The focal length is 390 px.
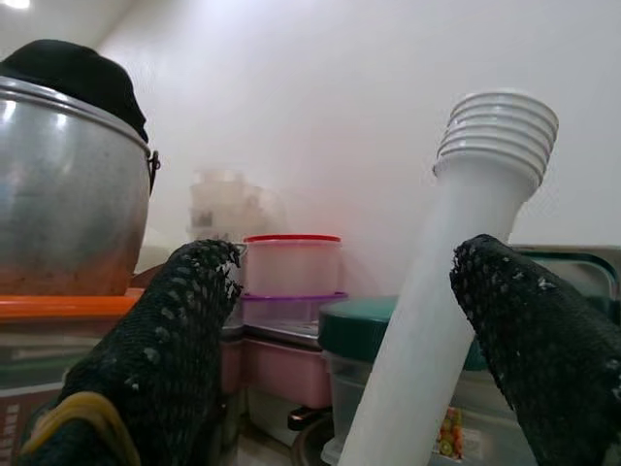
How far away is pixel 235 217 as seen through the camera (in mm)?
939

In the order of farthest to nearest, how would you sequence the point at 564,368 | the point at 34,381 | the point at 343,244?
the point at 343,244 → the point at 34,381 → the point at 564,368

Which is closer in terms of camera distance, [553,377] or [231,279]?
[553,377]

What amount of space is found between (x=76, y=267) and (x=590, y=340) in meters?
0.519

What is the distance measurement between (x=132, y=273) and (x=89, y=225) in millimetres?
112

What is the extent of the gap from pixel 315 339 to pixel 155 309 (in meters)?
0.564

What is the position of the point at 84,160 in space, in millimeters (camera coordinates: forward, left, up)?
(424, 244, 72)

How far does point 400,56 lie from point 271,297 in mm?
551

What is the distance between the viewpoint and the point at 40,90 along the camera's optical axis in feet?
1.320

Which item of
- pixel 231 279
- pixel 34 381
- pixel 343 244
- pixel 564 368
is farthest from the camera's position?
pixel 343 244

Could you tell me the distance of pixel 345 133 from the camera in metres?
0.880

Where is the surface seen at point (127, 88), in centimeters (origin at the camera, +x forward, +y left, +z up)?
(49.9, 23.3, 17.6)

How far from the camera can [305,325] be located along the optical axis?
0.675 metres

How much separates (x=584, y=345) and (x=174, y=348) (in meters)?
0.064

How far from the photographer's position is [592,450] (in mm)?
57

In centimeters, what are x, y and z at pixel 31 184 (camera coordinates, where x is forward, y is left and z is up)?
(40.3, 28.7, 4.4)

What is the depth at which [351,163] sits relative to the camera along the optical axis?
863 millimetres

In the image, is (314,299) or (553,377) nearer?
(553,377)

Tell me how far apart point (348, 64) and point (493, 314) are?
0.898m

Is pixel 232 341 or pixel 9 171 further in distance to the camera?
pixel 232 341

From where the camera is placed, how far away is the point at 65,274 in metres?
0.458

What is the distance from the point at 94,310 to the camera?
1.376 feet

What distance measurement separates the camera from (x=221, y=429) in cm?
51.7
